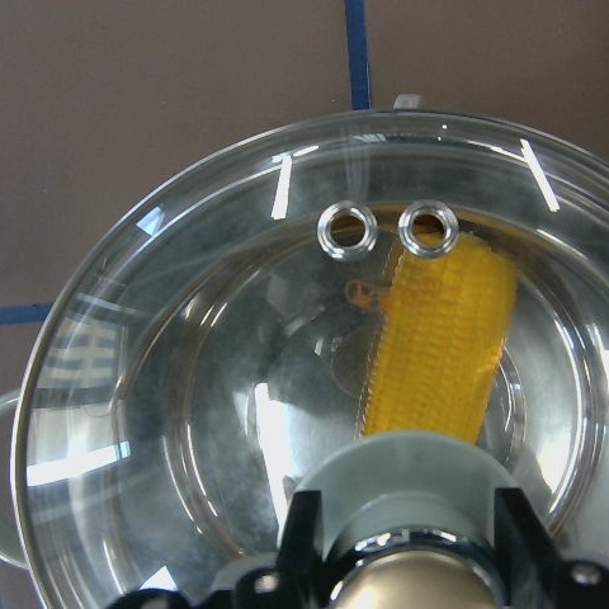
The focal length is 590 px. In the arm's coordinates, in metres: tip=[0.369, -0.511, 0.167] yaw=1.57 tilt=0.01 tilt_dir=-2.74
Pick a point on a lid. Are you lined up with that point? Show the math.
Lid: pixel (203, 358)
Where the gripper would land: (407, 520)
Offset right in the image ≈ -0.080 m
Offset up in the image ≈ 0.029 m
Image right, in the arm's axes = (cos(yaw), sin(yaw)) = (cos(1.57), sin(1.57)) = (0.001, 1.000)
Image up, in the arm's axes = (-sin(yaw), cos(yaw)) = (-1.000, 0.001)
Move = offset right × image right + offset up × image up = -0.080 × (0.001, 1.000) + 0.029 × (-1.000, 0.001) = (-0.029, -0.080) m
Goal = tip + move = (0.369, -0.511) + (-0.029, -0.080) = (0.340, -0.591) m
Distance to move = √((-0.029)² + (-0.080)²) = 0.085 m
Lined up (within 0.02 m)? 0.085 ≥ 0.02, so no
